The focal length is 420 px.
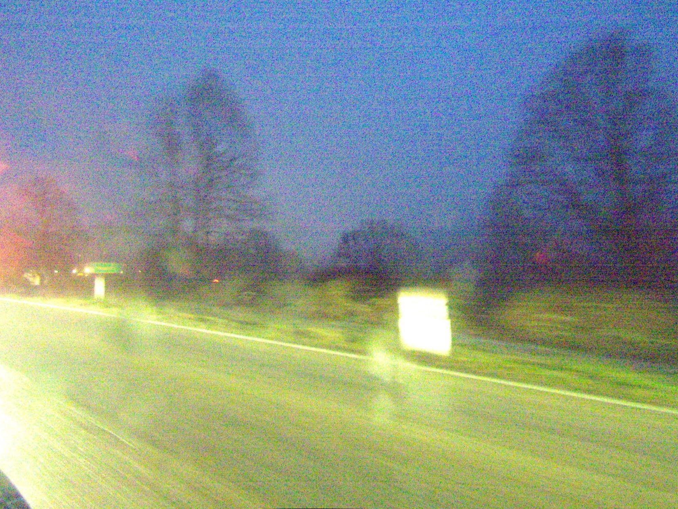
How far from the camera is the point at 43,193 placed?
63.7m

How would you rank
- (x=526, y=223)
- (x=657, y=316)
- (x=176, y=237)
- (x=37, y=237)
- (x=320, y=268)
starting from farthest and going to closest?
1. (x=37, y=237)
2. (x=526, y=223)
3. (x=176, y=237)
4. (x=320, y=268)
5. (x=657, y=316)

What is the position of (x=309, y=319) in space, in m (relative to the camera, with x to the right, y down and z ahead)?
(-0.88, 1.85, 12.42)

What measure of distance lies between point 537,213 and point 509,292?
30.9m

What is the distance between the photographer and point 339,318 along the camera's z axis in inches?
494

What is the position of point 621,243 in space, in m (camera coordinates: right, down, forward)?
(19.13, -0.70, 29.73)

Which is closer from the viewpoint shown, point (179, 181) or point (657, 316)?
point (657, 316)

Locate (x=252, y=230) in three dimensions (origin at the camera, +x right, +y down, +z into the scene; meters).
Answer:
(-5.64, -1.55, 27.37)

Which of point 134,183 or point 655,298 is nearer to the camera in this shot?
point 655,298

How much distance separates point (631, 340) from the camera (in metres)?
8.54

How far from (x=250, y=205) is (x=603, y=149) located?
3049cm

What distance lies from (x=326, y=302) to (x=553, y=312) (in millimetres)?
6430

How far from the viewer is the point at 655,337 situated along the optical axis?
24.9ft

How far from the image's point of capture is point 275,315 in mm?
13901

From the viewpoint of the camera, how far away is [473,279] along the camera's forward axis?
1175 centimetres

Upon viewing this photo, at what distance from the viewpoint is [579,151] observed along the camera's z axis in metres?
34.7

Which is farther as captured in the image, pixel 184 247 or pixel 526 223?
pixel 526 223

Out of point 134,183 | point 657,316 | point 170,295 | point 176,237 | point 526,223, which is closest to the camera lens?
point 657,316

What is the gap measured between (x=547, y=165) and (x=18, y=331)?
32.0m

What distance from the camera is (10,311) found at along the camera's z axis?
12389 millimetres

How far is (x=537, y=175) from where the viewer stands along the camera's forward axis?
118ft

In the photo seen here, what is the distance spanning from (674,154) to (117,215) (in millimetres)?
36983

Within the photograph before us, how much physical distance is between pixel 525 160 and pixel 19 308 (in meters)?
32.5
